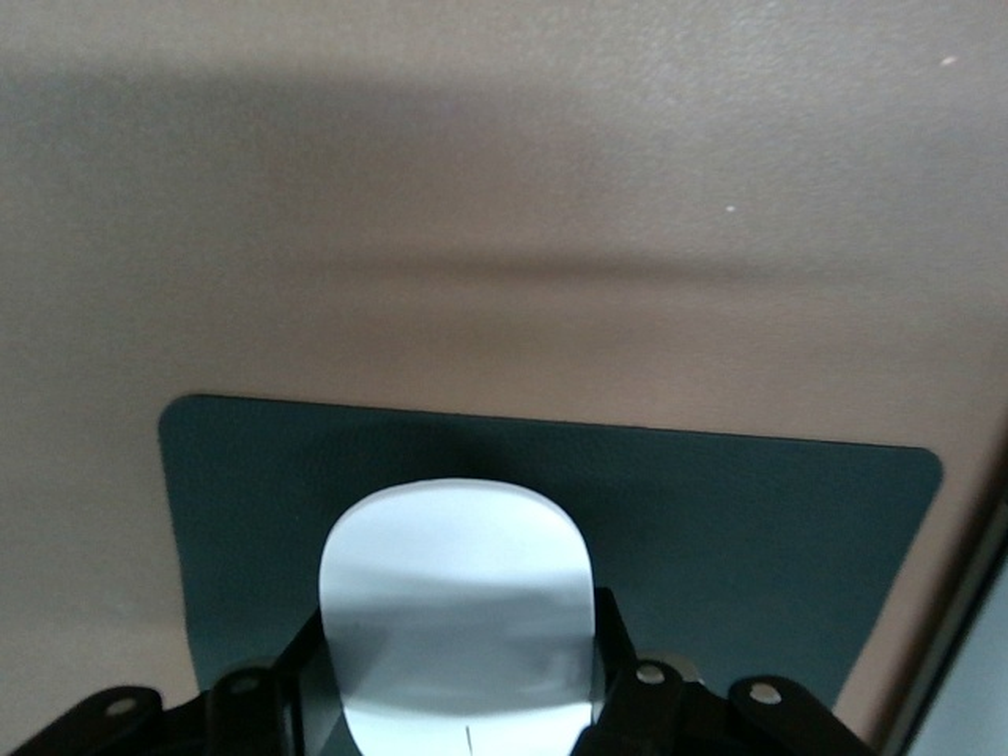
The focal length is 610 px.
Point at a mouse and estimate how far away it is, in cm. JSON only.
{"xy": [457, 591], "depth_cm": 12.7}
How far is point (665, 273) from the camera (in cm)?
14.0
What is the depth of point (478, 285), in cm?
13.9
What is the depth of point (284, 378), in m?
0.147
